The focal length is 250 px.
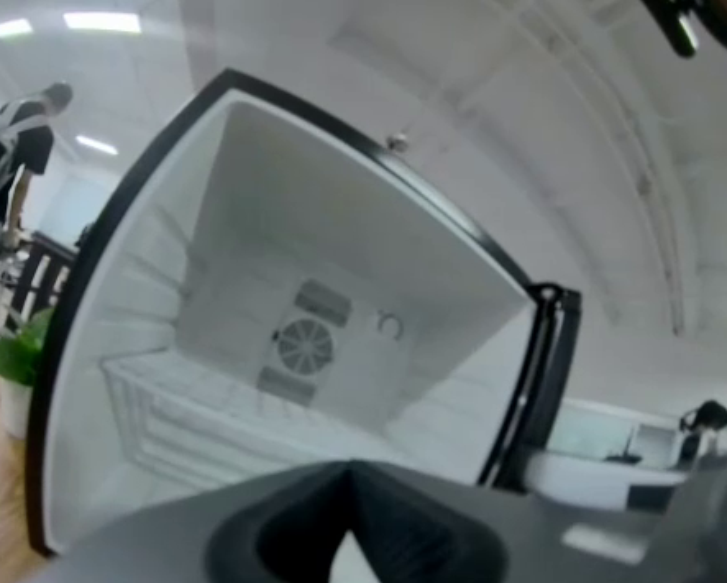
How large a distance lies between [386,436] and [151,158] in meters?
0.428

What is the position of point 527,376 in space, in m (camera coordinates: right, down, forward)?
(0.178, 0.085, 0.230)

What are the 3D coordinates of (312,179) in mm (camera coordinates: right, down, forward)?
(-45, -103, 219)

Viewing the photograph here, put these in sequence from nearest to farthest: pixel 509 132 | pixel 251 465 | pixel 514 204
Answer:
pixel 251 465 → pixel 509 132 → pixel 514 204

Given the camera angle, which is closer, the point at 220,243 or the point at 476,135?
the point at 220,243

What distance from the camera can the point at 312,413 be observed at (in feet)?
1.073

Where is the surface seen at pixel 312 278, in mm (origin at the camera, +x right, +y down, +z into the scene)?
(-76, -21, 368)

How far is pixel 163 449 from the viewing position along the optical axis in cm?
23.5

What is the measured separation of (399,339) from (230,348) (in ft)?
0.874

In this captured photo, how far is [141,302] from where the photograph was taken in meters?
0.163

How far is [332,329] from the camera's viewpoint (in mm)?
368

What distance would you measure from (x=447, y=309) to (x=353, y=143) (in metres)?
0.251

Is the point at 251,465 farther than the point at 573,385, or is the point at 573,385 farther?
the point at 573,385

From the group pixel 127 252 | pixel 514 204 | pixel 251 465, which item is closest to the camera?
pixel 127 252

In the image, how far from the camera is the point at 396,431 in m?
0.335

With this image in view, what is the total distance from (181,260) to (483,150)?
2.921 metres

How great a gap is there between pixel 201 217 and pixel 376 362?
314 millimetres

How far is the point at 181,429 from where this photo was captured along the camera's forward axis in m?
0.253

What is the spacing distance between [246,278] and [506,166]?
294.5 centimetres

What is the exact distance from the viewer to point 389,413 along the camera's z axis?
374 millimetres

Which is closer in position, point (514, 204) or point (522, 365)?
point (522, 365)

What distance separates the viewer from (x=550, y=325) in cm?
24.2

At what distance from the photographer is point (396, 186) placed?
0.666ft
